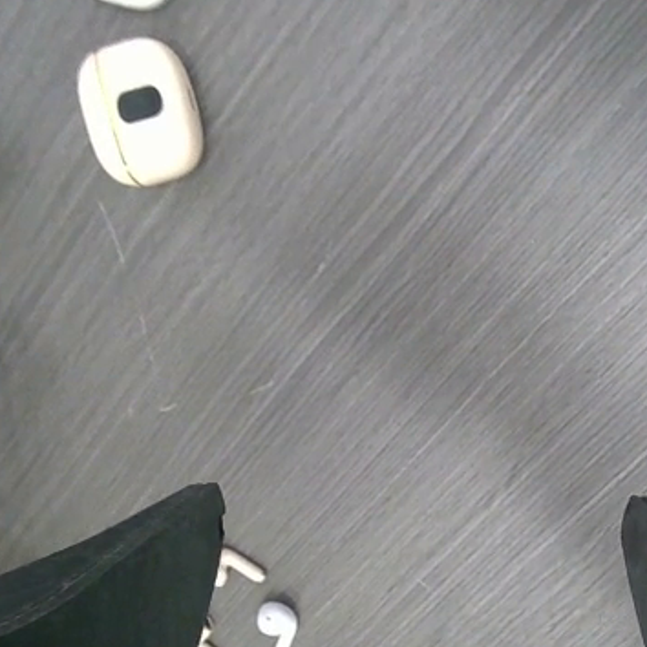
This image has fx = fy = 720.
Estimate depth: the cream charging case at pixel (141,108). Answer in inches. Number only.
10.9

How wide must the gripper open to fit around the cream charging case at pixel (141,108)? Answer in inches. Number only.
1.7

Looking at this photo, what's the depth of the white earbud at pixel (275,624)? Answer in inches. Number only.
13.1

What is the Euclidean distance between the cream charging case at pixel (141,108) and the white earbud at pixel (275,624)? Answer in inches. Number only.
8.9

